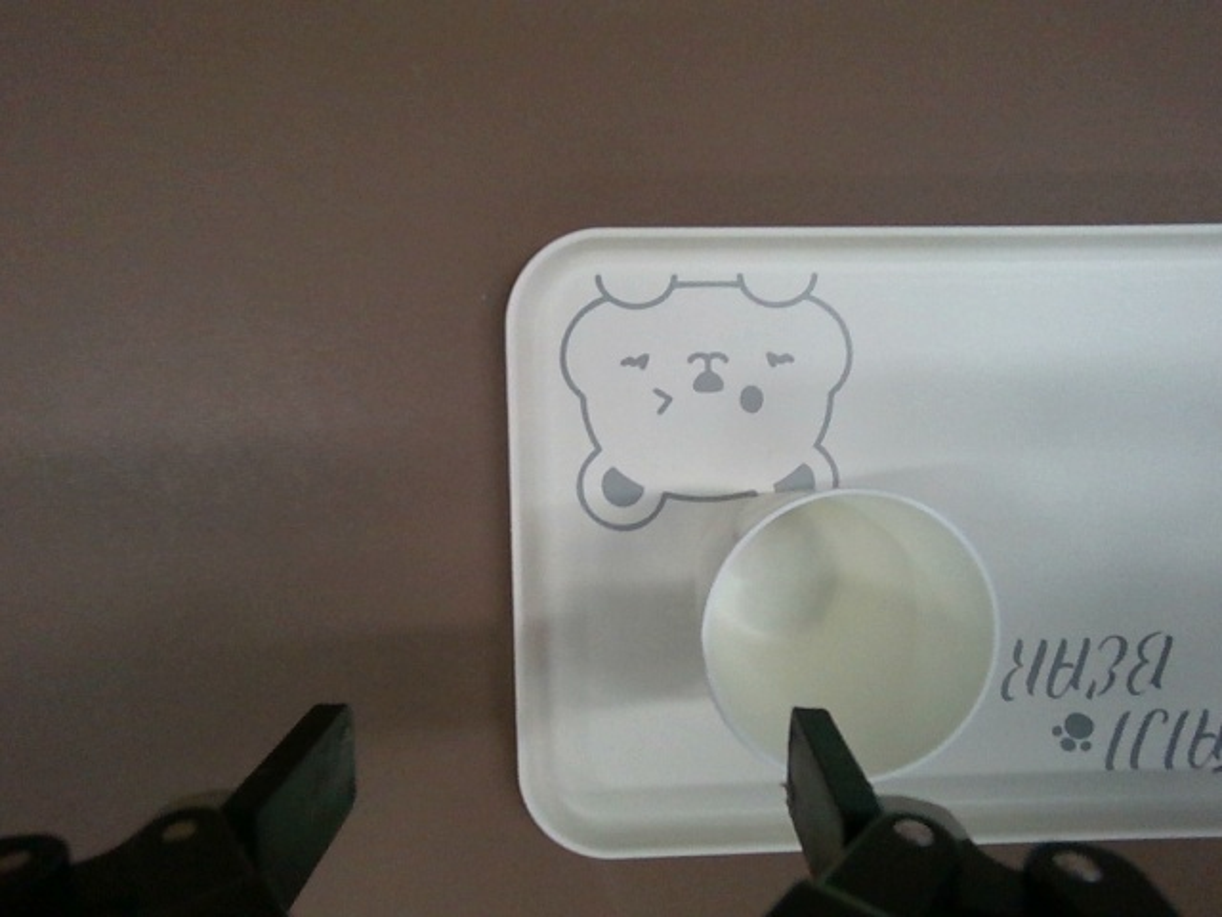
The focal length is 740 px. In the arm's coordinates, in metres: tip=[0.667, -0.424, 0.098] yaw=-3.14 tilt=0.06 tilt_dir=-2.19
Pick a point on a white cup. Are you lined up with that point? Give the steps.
White cup: at (850, 606)
Spot straight below the gripper: (578, 629)
Error right in the picture ≈ 0.099 m
Error up in the picture ≈ 0.006 m
Picture right, in the arm's axes = (cos(yaw), sin(yaw)) = (cos(-3.14), sin(-3.14)) = (-1.000, -0.002)
Picture up, in the arm's axes = (-sin(yaw), cos(yaw)) = (0.002, -1.000)
Move = error right × picture right + error up × picture up = 0.099 × (-1.000, -0.002) + 0.006 × (0.002, -1.000) = (-0.099, -0.006) m
Goal = tip + move = (0.667, -0.424) + (-0.099, -0.006) = (0.568, -0.430) m
Distance to move = √((-0.099)² + (-0.006)²) = 0.099 m
Lined up (within 0.02 m)? 0.099 ≥ 0.02, so no
